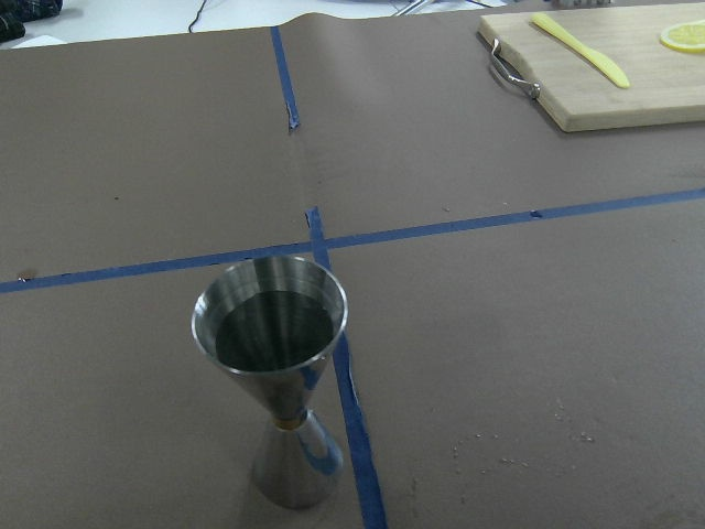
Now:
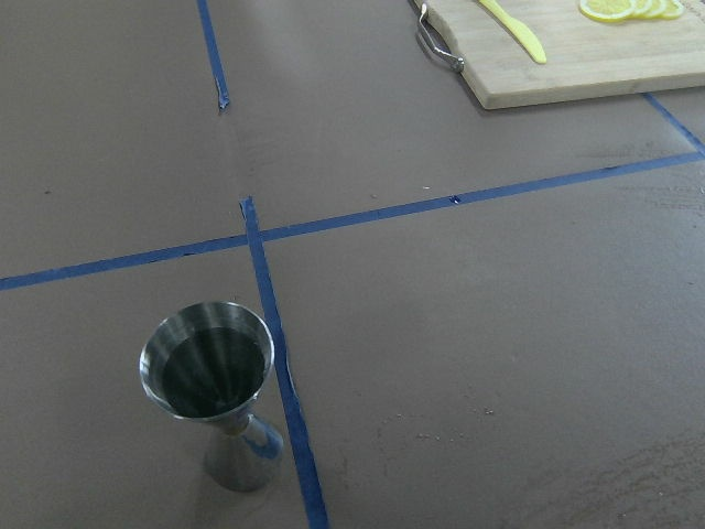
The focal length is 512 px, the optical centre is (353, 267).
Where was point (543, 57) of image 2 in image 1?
[626, 83]
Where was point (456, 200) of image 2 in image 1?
[537, 215]
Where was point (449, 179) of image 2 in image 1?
[529, 195]
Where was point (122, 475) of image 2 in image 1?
[161, 479]
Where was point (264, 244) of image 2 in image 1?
[329, 251]
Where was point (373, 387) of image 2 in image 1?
[448, 402]
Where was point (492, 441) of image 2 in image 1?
[594, 473]
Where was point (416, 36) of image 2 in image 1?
[489, 68]
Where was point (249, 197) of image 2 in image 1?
[315, 208]
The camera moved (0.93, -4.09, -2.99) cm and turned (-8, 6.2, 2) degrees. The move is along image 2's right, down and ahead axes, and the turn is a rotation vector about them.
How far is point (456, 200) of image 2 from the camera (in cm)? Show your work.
Same point in image 1: (537, 215)
Lens distortion: small
Without the rotation = (537, 215) rotated by (8, -6.2, -2) degrees = (477, 139)
Parallax in y = 139 − 200 = -61 px
Pixels from centre = 139 − 267 = -128 px
Depth = (focal length × move down − pixels from centre × move ahead) ÷ parallax = (512 × (-4.09) − (-128) × (-2.99)) ÷ (-61) = (-2094.08 − 382.72) ÷ (-61) = -2476.8 ÷ (-61) = 40.6 cm
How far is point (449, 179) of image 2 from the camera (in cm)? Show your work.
Same point in image 1: (529, 195)
Lens distortion: small
Without the rotation = (529, 195) rotated by (8, -6.2, -2) degrees = (469, 118)
Parallax in y = 118 − 179 = -61 px
Pixels from centre = 118 − 267 = -149 px
Depth = (focal length × move down − pixels from centre × move ahead) ÷ parallax = (512 × (-4.09) − (-149) × (-2.99)) ÷ (-61) = (-2094.08 − 445.51) ÷ (-61) = -2539.59 ÷ (-61) = 41.6 cm
